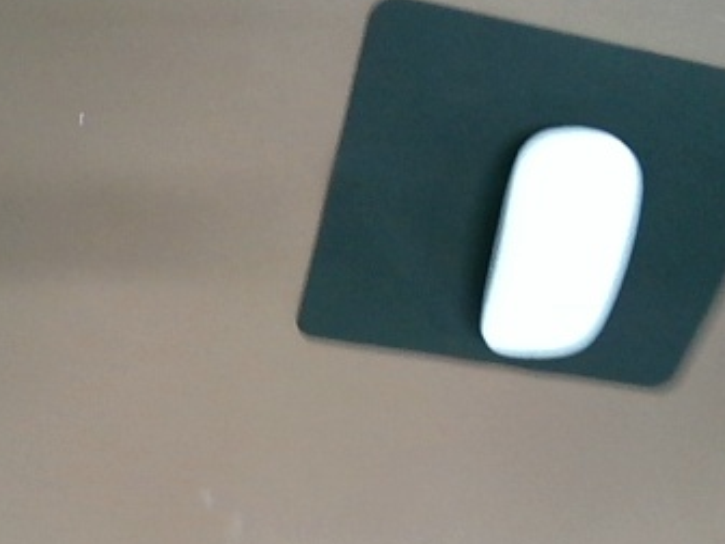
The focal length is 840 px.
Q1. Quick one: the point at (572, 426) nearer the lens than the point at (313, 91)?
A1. no

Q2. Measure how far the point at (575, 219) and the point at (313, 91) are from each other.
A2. 12.8 cm

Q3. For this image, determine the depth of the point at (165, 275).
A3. 39.1 cm

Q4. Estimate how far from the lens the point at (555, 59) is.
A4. 37.4 cm

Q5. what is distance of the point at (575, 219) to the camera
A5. 38.5 cm

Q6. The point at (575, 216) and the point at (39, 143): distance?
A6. 23.6 cm

